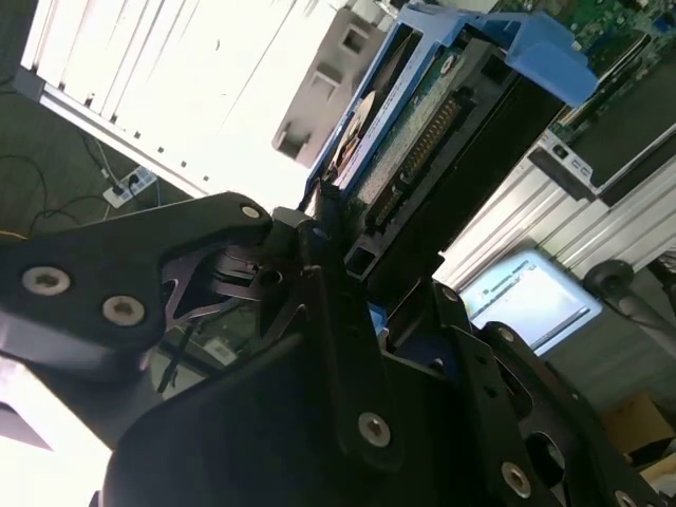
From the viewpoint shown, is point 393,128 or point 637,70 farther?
point 637,70

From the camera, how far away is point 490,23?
0.372ft

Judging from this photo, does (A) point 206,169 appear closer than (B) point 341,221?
No

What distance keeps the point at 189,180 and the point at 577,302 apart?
700 millimetres

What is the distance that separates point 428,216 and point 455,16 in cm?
6.2

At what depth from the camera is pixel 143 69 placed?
592 millimetres

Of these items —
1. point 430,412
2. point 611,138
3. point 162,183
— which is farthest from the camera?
point 162,183

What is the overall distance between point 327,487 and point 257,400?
18mm

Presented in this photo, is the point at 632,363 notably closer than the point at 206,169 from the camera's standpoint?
No

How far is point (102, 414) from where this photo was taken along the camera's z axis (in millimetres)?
64

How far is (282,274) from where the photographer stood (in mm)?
116

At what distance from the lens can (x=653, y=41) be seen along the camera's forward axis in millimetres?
530

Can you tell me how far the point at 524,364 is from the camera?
115mm

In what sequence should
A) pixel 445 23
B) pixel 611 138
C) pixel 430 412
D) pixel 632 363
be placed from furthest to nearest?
pixel 632 363 → pixel 611 138 → pixel 445 23 → pixel 430 412

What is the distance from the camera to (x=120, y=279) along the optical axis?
0.248ft

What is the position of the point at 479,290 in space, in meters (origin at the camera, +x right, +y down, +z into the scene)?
(0.246, 0.070, 0.722)

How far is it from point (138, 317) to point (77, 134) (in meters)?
1.73

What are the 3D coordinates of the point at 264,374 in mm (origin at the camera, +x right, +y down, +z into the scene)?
(-13, 22, 76)

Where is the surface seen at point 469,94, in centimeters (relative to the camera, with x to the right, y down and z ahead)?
(3.5, -4.1, 10.9)

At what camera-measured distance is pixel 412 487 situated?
0.221 ft

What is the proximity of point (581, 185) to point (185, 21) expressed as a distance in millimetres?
546

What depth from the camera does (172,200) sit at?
1.60m

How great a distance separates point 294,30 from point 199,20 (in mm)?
128
